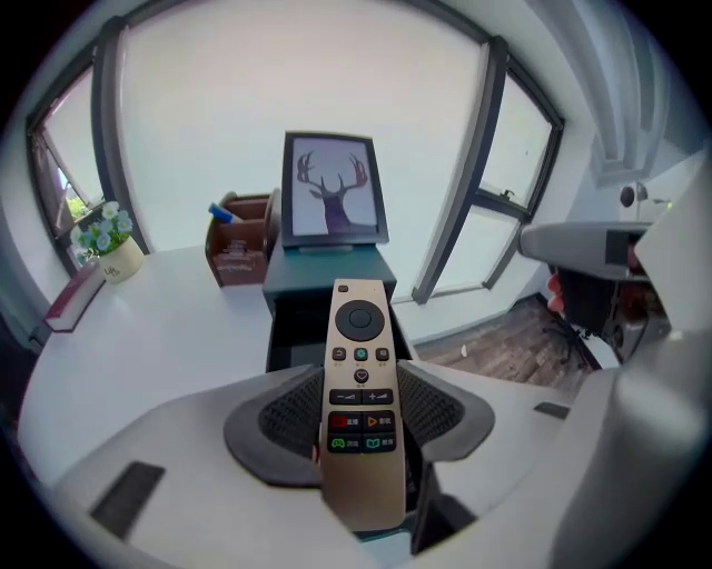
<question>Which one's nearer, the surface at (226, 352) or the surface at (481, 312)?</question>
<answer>surface at (226, 352)</answer>
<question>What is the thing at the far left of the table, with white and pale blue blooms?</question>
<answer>It is a small pot of flowers.</answer>
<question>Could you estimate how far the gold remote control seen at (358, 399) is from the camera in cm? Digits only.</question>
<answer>8.2</answer>
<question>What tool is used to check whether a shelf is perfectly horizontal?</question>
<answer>A spirit level</answer>
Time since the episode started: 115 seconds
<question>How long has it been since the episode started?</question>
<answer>It has been 115 seconds.</answer>
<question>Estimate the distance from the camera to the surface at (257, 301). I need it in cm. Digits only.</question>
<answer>22.7</answer>
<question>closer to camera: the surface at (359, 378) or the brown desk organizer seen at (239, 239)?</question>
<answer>surface at (359, 378)</answer>
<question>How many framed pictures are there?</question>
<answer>Just one</answer>
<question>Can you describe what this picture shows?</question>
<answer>A gripper holds a remote control above a white table with several items on it, in a room with large windows.</answer>
